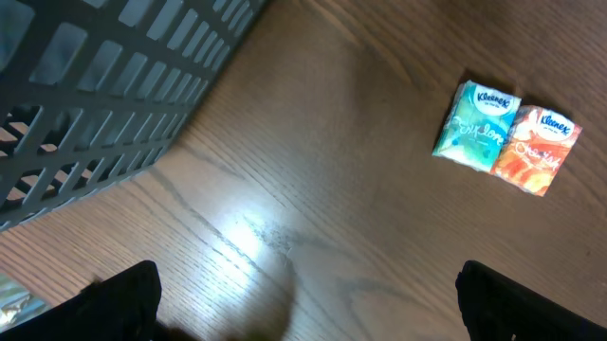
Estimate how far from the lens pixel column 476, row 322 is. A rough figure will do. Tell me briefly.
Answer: Along the camera's viewing axis, pixel column 476, row 322 is 9 cm out.
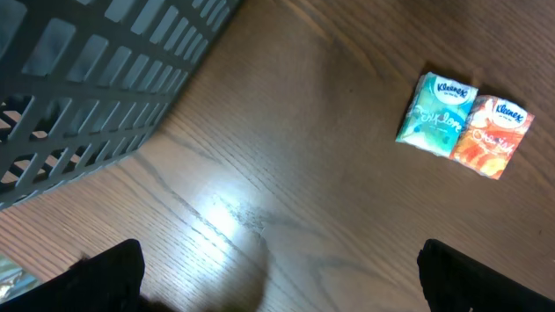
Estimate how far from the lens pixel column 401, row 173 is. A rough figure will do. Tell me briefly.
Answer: Along the camera's viewing axis, pixel column 401, row 173 is 32 cm out.
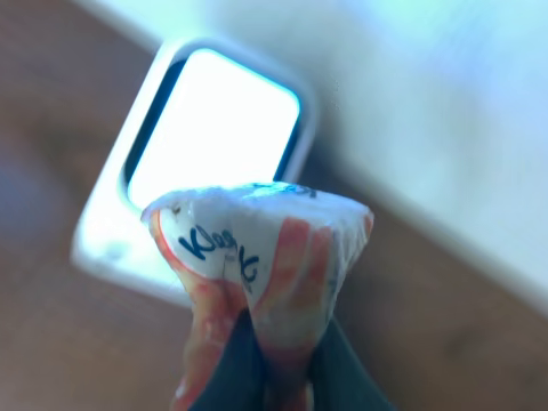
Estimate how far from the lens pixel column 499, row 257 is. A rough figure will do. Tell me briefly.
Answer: Along the camera's viewing axis, pixel column 499, row 257 is 35 cm out.
